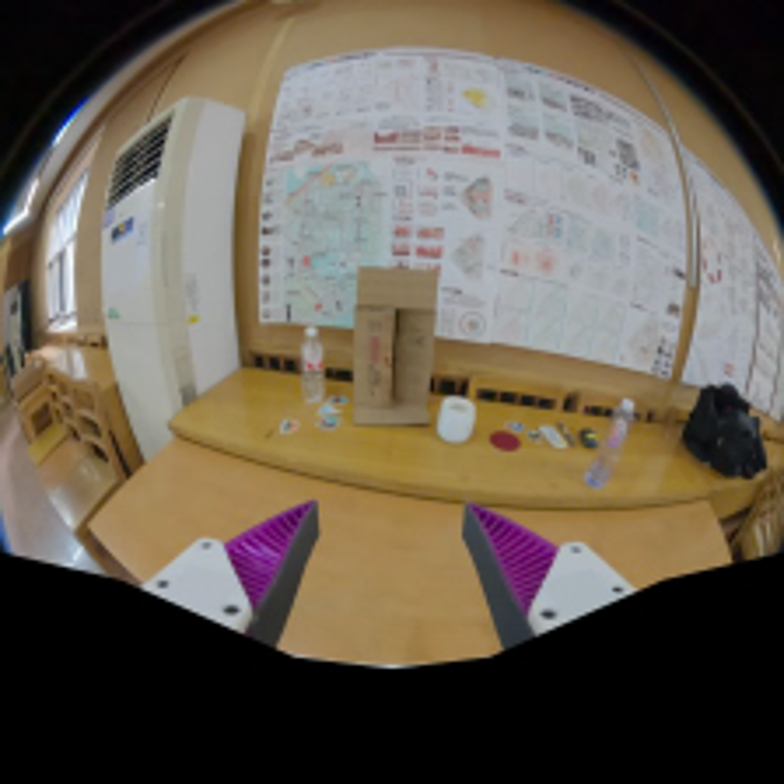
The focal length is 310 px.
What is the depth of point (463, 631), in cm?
35.9
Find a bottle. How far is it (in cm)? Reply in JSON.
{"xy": [621, 421], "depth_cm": 52.9}
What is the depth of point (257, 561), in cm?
9.2
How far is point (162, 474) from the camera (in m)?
0.60
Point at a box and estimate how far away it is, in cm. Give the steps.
Position in the image: (397, 309)
Edge pixels: (353, 344), (430, 348)
Size in the image = √((430 − 353)² + (348 − 344)²) = 77 px
True size ≈ 21.6 cm
Distance from the camera = focal length × true size ÷ size in the image = 310 × 21.6 ÷ 77 = 87.0 cm
